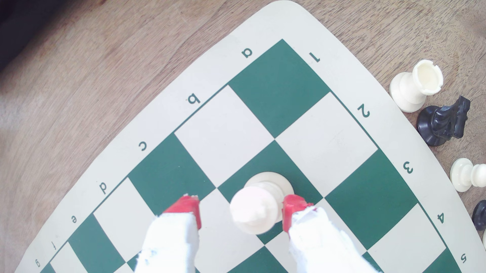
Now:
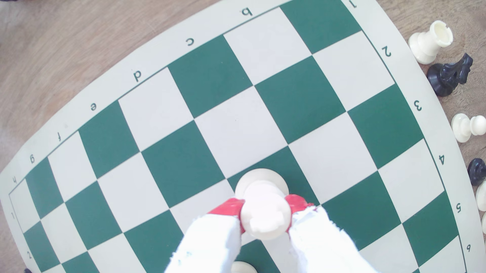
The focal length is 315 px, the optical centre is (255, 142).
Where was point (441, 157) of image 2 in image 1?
[440, 216]
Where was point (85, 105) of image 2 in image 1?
[66, 217]
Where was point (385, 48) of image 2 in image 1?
[361, 107]
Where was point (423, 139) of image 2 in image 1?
[417, 203]
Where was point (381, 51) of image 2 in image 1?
[356, 113]
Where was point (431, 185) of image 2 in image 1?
[430, 247]
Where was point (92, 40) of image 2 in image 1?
[55, 148]
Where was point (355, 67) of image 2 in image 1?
[327, 141]
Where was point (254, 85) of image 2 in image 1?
[216, 187]
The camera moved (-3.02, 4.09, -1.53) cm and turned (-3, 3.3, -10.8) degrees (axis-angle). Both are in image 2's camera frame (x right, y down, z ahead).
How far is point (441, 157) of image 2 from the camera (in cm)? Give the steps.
Match in image 1: (440, 216)
Lens distortion: too large to triangulate
Depth by eye ≈ 15.9 cm
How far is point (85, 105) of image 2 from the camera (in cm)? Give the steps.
Match in image 1: (66, 217)
Lens distortion: too large to triangulate
Depth by eye ≈ 17.6 cm
